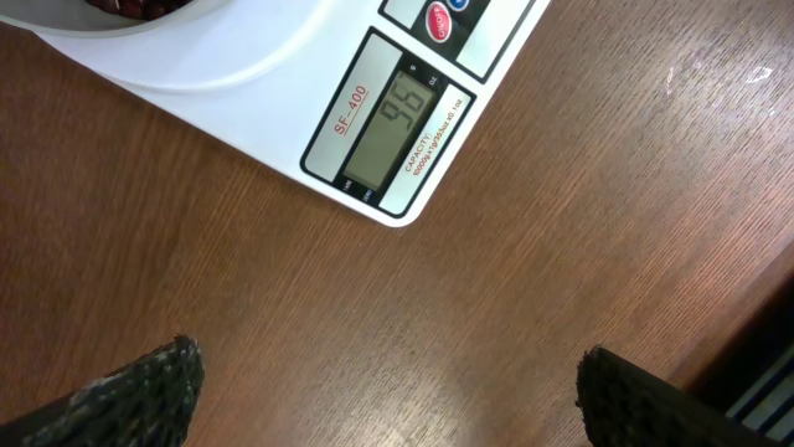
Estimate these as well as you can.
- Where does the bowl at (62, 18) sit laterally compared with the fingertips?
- left: 9.3 centimeters
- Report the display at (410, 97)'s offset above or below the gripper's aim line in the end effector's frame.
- up: 4.4 centimeters
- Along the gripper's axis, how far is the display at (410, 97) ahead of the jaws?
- around 11.4 centimeters
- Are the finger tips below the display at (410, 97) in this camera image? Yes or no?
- yes
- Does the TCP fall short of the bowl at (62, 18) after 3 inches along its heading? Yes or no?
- no
